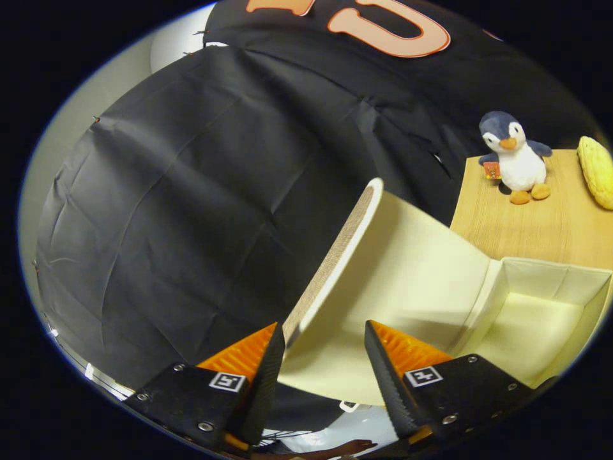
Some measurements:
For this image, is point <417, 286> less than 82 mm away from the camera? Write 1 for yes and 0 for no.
0

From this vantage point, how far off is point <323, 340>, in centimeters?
14.3 cm

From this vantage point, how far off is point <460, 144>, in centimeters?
63.3 cm

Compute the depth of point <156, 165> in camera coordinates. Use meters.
0.521 m

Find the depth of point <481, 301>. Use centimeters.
15.7 cm

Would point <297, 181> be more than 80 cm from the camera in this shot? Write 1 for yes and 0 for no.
0

